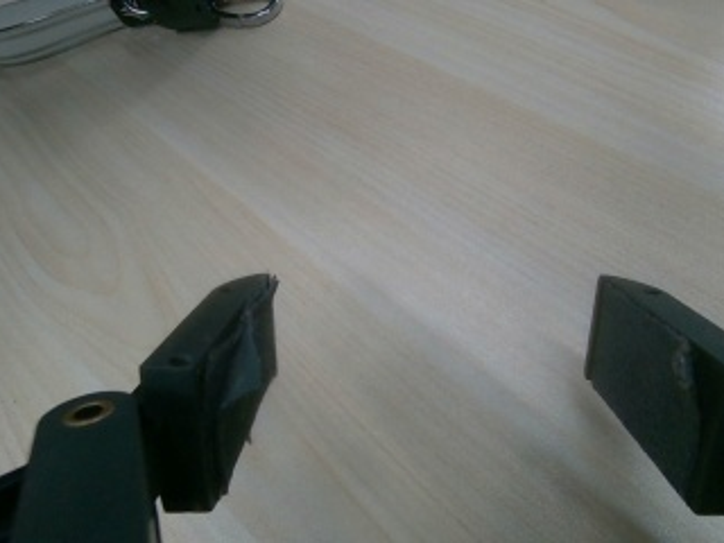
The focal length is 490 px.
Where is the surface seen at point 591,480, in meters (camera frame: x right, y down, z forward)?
(0.050, 0.046, 0.104)

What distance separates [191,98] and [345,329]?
121 mm

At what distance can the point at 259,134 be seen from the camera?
0.584 ft

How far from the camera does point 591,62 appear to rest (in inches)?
6.15

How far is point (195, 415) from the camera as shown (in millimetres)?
65

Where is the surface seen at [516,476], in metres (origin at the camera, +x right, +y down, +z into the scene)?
(0.035, 0.046, 0.109)

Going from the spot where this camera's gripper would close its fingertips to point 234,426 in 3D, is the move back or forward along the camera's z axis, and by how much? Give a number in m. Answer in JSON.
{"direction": "back", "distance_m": 0.035}

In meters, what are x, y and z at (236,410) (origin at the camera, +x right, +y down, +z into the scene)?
(-0.019, 0.022, 0.078)

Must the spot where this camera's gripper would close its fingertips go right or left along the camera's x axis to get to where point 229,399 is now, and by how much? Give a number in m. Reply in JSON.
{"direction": "left", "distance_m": 0.034}

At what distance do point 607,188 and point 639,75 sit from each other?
0.04 metres

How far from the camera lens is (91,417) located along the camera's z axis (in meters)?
0.07

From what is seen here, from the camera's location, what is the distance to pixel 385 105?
170 millimetres

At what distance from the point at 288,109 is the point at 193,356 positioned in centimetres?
13.3

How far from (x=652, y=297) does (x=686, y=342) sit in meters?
0.01

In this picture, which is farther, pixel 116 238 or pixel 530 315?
pixel 116 238

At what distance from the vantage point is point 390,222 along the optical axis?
14.7cm

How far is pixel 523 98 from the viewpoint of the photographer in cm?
15.6

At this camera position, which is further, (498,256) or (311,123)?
(311,123)

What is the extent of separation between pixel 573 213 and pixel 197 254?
11.5cm

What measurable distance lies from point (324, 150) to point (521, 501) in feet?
0.39

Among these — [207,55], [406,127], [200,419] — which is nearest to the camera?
[200,419]

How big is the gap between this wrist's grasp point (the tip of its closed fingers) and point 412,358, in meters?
0.02

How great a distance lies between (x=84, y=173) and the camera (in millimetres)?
192

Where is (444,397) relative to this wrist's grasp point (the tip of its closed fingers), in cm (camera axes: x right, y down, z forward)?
(0.6, 2.5, 0.9)

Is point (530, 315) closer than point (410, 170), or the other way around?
point (530, 315)

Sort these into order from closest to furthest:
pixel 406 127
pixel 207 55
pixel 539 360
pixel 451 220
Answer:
pixel 539 360, pixel 451 220, pixel 406 127, pixel 207 55

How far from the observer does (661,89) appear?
14.5 cm
